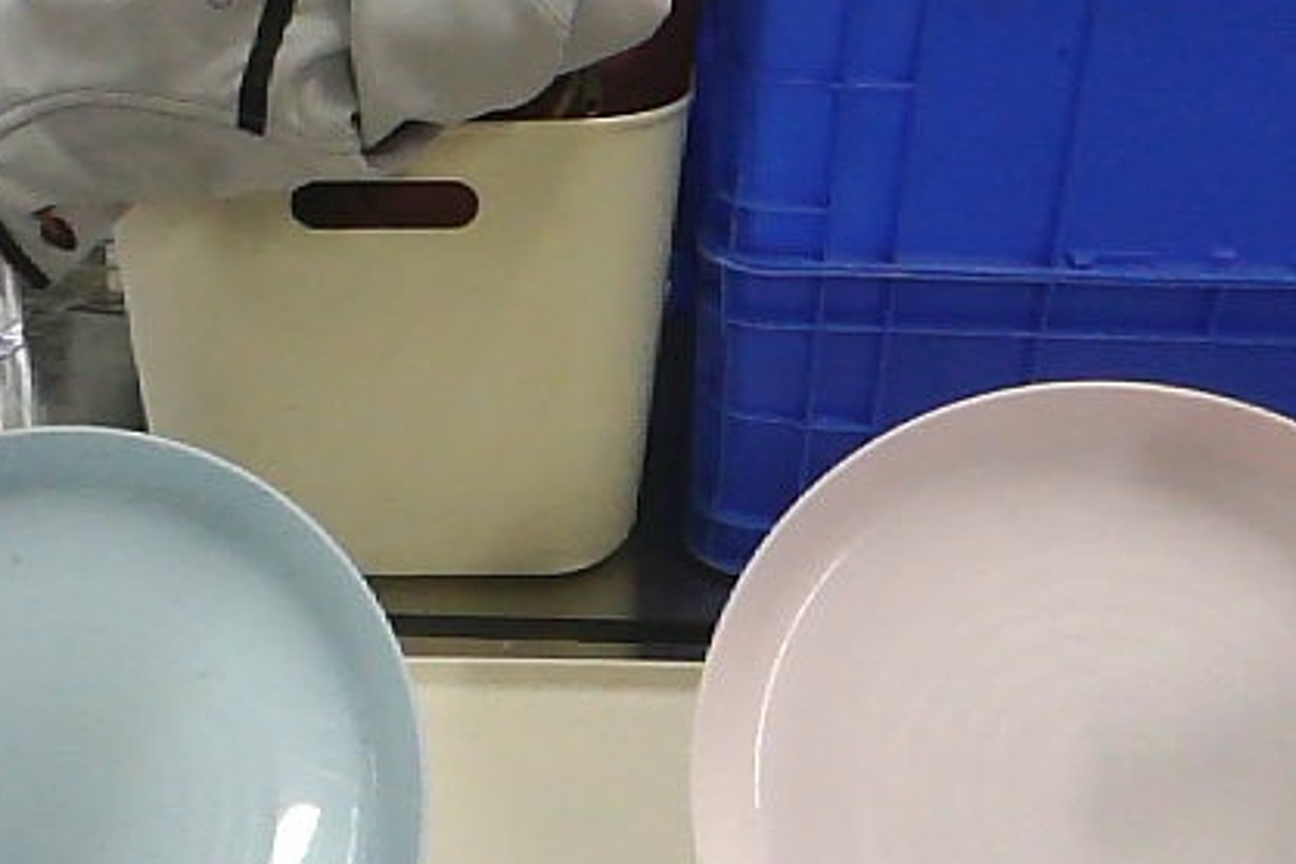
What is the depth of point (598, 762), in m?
0.611
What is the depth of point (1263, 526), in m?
0.352
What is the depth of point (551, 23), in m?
0.530
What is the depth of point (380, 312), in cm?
65.5
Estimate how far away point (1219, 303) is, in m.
0.649
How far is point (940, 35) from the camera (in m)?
0.609
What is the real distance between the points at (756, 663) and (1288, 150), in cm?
39.2
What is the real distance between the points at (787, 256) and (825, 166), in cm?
4.2
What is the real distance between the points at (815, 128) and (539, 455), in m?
0.188
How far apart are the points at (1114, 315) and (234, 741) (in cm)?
44.5
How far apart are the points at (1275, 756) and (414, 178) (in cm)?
39.6
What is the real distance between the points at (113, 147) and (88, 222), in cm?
3.9
